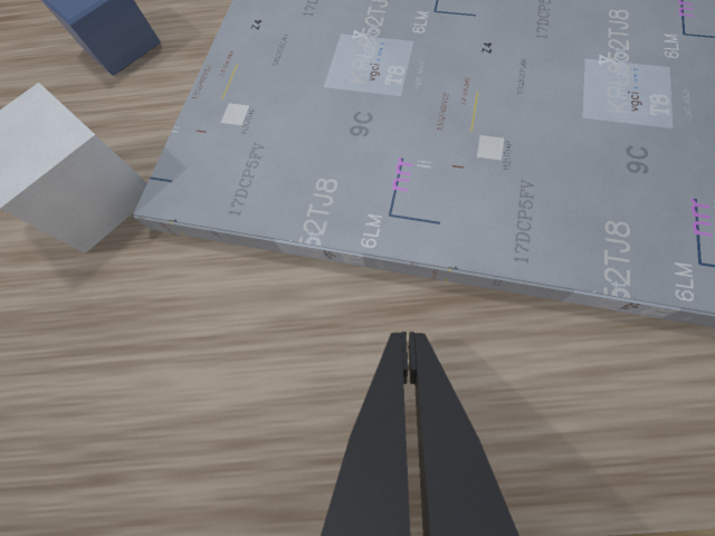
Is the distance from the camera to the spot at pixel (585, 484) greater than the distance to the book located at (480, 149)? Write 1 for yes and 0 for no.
0
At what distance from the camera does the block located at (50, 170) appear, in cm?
It's roughly 15.6 centimetres from the lens.
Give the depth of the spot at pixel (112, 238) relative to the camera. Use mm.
Approximately 191 millimetres.
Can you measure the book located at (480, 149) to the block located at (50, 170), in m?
Around 0.168 metres, point to point.
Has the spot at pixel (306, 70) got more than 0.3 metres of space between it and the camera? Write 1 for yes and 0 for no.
0
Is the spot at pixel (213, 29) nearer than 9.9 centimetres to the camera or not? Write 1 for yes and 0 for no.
0
